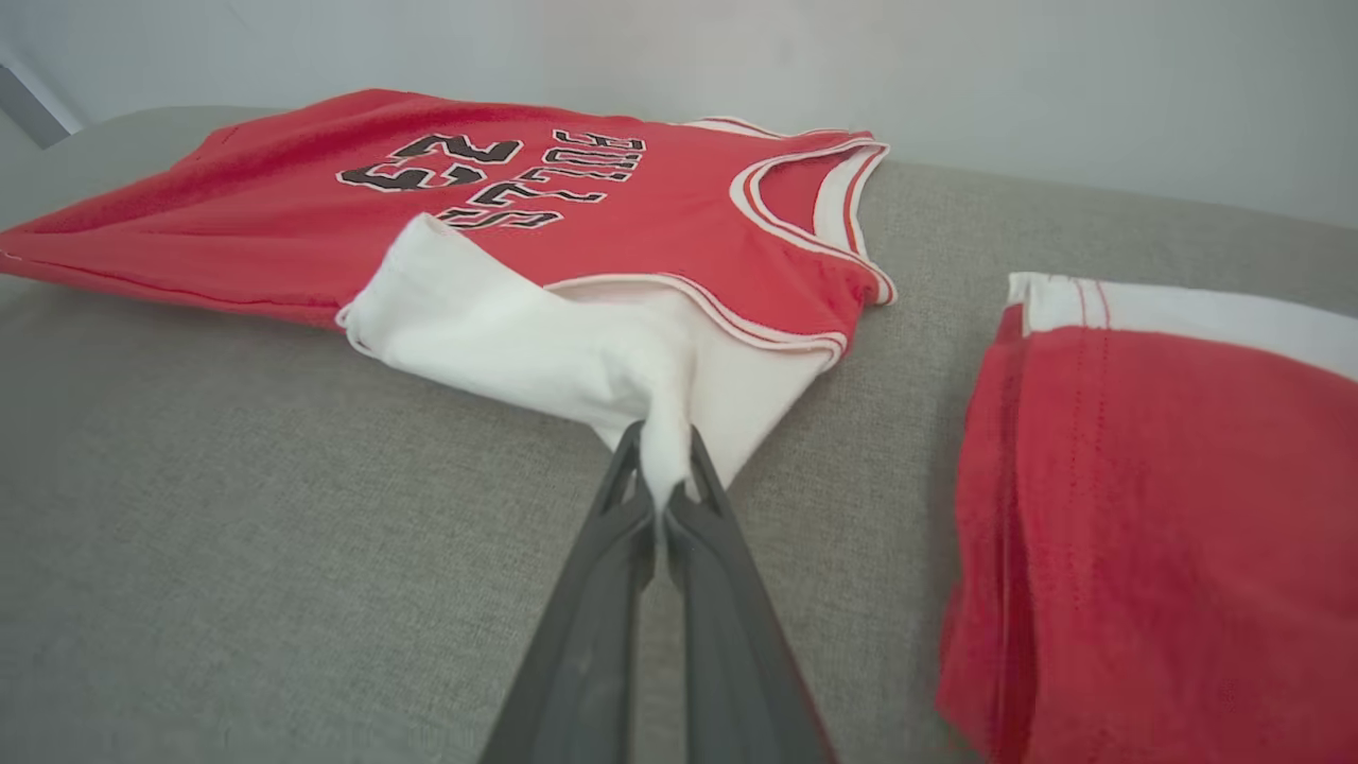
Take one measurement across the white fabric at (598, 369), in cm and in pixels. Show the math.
Real size ≈ 12.3 cm
Edge pixels: (373, 279), (764, 437)
Size in pixels = √((764 − 373)² + (437 − 279)²) = 422 px
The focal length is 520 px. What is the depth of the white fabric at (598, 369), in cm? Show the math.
Distance from the camera = focal length × real size / size in pixels = 520 × 12.3 / 422 = 15.2 cm
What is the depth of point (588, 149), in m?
0.299
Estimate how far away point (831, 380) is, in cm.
18.5
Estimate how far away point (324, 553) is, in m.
0.159
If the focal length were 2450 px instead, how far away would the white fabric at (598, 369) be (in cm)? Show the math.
Distance from the camera = focal length × real size / size in pixels = 2450 × 12.3 / 422 = 71.4 cm
